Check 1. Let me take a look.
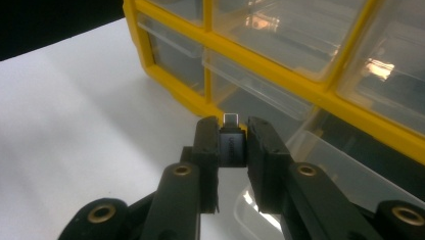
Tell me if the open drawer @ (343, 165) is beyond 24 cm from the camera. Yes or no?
no
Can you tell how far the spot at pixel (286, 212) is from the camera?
7.2 cm
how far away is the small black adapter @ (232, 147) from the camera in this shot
9.3 cm
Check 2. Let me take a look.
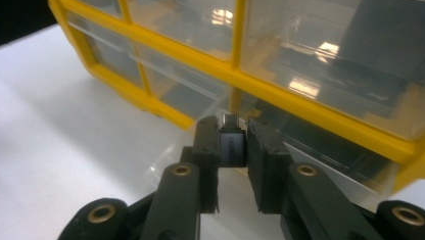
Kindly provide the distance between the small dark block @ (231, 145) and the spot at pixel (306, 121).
8.8 cm
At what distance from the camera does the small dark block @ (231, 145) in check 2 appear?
9.5 cm
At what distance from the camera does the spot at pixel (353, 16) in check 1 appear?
12.8 cm
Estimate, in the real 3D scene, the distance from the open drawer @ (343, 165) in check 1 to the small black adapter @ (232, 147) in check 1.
10.3 cm
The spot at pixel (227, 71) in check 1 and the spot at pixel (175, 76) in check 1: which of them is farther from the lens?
the spot at pixel (175, 76) in check 1
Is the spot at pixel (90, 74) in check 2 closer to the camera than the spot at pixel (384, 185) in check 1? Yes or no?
no
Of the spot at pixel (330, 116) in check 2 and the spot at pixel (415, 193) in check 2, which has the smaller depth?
the spot at pixel (330, 116) in check 2
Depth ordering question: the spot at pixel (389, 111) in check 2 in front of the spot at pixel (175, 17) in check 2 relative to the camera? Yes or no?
yes
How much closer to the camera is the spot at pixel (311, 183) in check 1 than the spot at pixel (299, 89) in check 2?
8.2 cm
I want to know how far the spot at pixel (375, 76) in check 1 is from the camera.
13.6 cm
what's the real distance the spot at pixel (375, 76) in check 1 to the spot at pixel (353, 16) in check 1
3.9 cm
